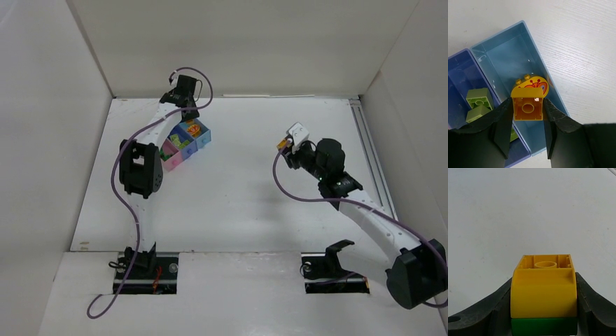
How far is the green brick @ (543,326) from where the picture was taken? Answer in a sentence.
In camera coordinates, the green brick @ (543,326) has a depth of 105 millimeters.

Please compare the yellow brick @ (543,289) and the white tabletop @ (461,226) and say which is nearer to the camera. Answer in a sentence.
Measured from the camera, the closer of the yellow brick @ (543,289) and the white tabletop @ (461,226) is the yellow brick.

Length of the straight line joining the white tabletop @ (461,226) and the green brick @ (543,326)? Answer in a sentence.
Between the white tabletop @ (461,226) and the green brick @ (543,326), the distance is 305 millimeters.

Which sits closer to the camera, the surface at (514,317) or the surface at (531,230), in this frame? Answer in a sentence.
Of the two, the surface at (514,317) and the surface at (531,230), the one nearest the camera is the surface at (514,317).

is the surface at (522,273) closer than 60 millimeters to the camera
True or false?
false

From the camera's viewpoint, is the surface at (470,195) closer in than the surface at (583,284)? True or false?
false

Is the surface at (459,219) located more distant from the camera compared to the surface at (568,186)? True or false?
false

